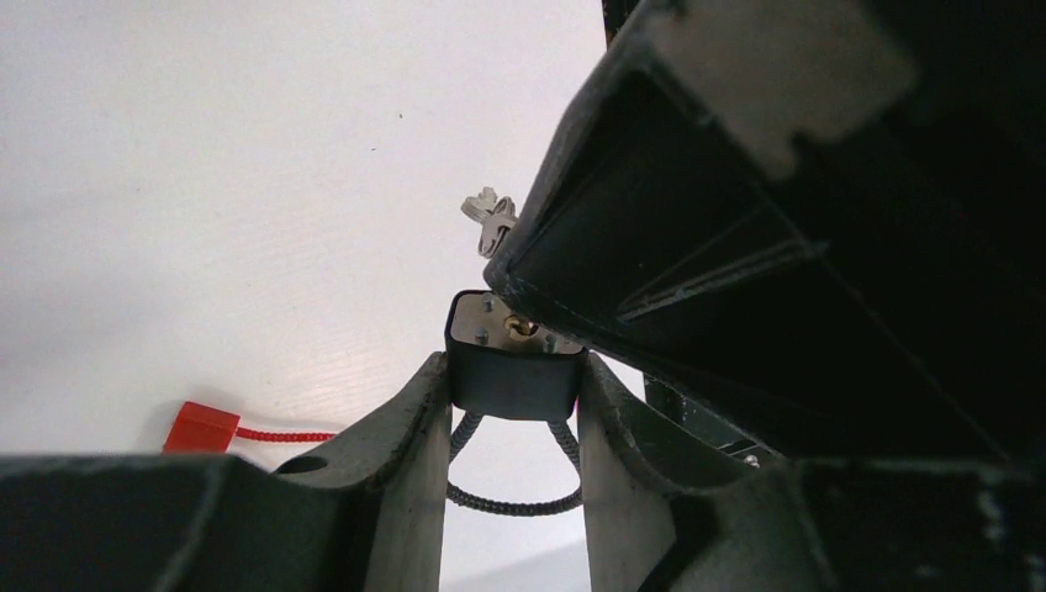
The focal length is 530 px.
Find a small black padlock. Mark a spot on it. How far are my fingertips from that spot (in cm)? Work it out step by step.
Where the fingertips would meet: at (518, 360), depth ≈ 14.9 cm
Small black padlock: at (513, 363), depth ≈ 12.1 cm
Forward = object depth - fingertip depth = 12.1 - 14.9 = -2.8 cm
Right of the fingertips ≈ -0.1 cm
Down from the fingertips ≈ -0.3 cm
Straight-line distance = √(forward² + right² + down²) = √((-2.8)² + (-0.1)² + (-0.3)²) = 2.8 cm
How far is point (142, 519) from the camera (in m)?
0.032
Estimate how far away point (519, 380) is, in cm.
12.5
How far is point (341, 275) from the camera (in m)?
0.299
